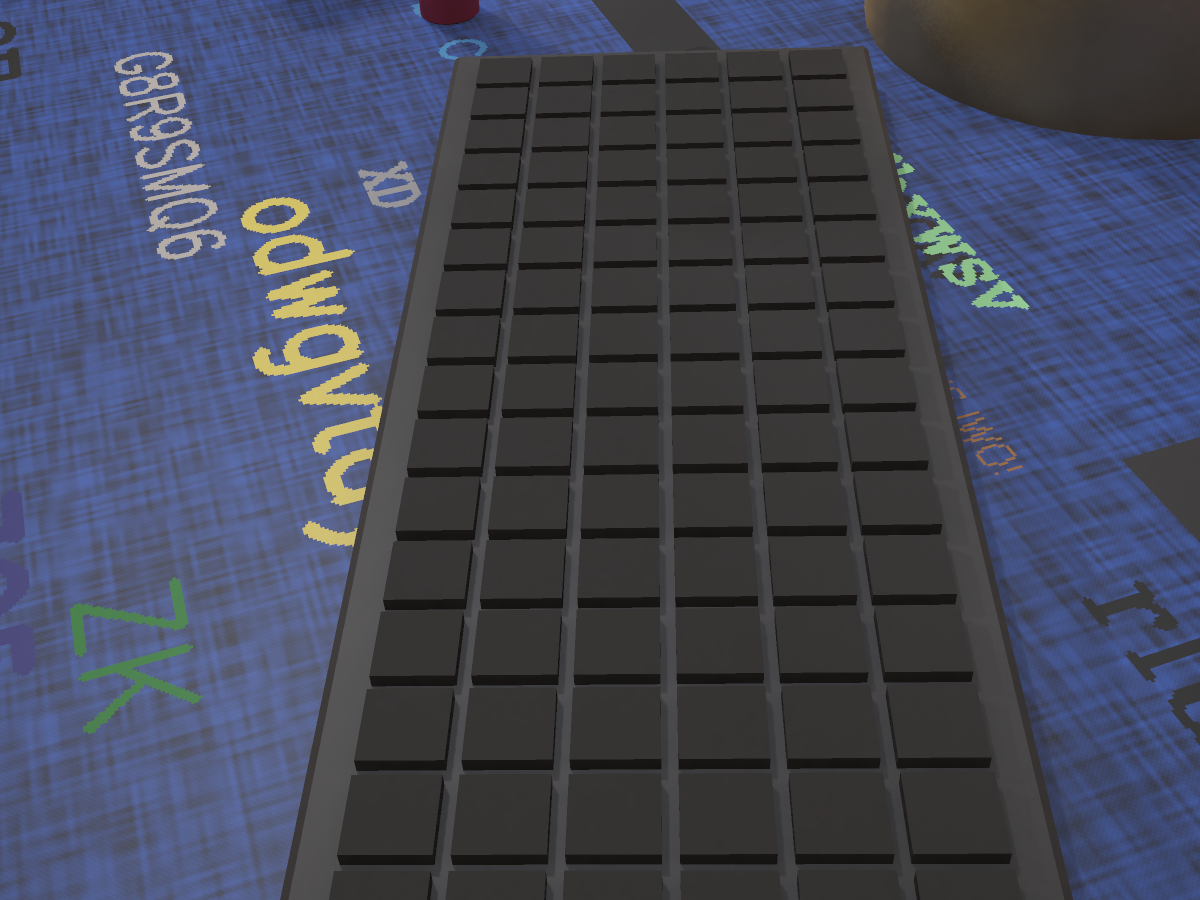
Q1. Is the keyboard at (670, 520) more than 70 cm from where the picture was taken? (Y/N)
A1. N

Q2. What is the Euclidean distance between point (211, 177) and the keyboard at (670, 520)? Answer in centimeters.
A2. 21.3 cm

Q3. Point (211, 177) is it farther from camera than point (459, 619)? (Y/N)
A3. Y

